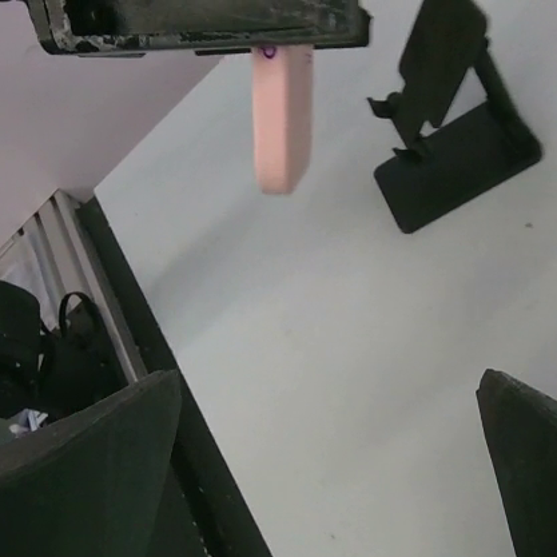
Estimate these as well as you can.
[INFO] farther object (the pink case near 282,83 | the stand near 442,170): stand
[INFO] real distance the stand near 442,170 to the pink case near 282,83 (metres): 0.250
